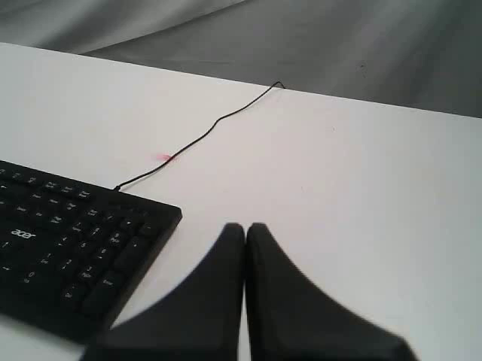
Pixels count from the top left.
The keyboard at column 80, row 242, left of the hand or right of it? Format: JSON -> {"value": "left"}
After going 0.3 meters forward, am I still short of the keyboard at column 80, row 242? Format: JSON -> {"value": false}
